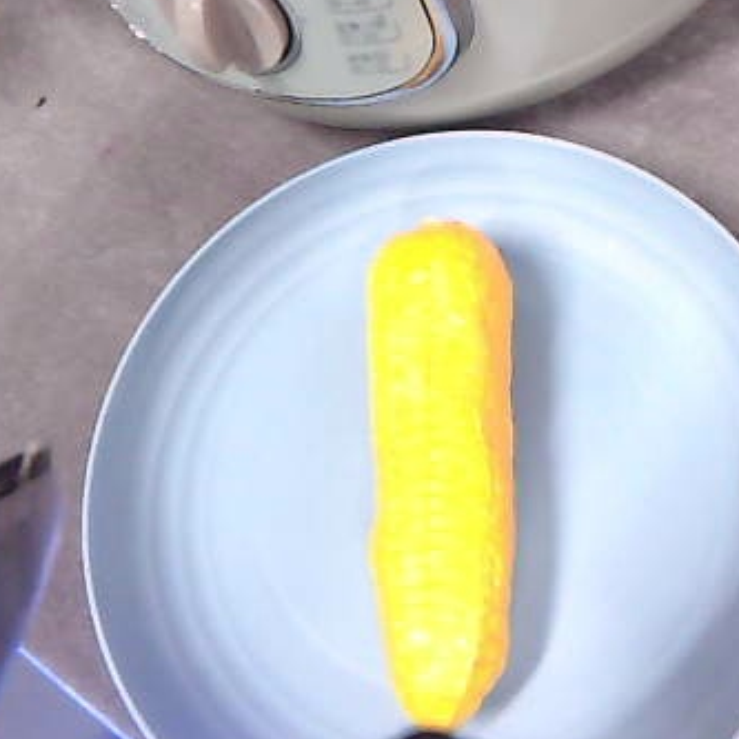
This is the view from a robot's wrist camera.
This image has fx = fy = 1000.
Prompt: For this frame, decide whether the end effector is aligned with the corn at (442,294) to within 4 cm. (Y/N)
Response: Y.

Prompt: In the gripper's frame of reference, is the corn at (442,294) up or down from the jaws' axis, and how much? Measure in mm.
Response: Down by 25 mm.

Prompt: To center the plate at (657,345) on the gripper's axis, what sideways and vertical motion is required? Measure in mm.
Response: Right by 70 mm / down by 47 mm.

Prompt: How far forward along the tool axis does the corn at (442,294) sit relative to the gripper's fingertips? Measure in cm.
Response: 12.7 cm.

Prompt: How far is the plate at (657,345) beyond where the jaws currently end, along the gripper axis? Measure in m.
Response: 0.142 m.

